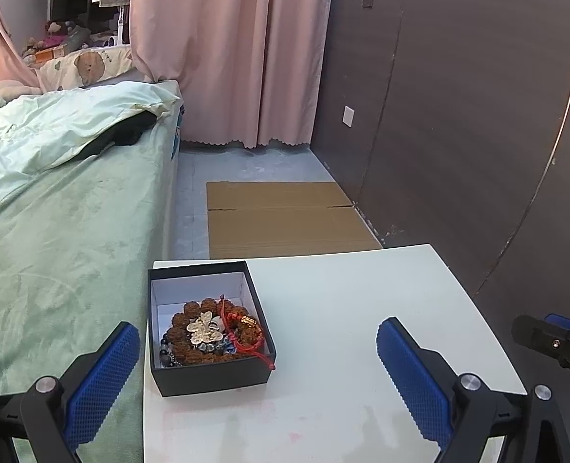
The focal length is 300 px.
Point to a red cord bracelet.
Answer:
(247, 330)

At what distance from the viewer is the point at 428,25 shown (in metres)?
0.778

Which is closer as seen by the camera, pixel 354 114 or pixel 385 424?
pixel 385 424

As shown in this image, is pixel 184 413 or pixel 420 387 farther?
pixel 184 413

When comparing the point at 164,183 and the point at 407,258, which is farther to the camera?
the point at 164,183

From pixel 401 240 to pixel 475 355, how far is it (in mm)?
821

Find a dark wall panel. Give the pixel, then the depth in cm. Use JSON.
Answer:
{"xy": [478, 97], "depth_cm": 66.8}

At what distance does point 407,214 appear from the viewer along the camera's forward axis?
1.061 metres

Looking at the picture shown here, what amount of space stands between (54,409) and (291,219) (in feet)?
4.107

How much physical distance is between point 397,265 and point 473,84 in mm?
660

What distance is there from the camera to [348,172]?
147.8 cm

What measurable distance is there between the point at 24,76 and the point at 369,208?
2053mm

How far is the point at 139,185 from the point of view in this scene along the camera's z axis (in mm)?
537

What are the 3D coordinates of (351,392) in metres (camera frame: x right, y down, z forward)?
(0.071, 0.165, 0.273)

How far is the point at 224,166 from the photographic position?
161.7cm

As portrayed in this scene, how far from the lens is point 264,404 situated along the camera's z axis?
25.1cm

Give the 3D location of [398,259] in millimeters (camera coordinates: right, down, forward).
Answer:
(181, 43, 452)

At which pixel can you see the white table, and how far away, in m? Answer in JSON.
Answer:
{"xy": [332, 364], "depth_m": 0.297}

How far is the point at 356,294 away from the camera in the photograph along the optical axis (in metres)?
0.383

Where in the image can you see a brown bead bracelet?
[186,330]

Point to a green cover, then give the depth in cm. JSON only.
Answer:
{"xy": [6, 291], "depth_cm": 26.9}

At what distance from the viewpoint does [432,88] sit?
2.775 ft
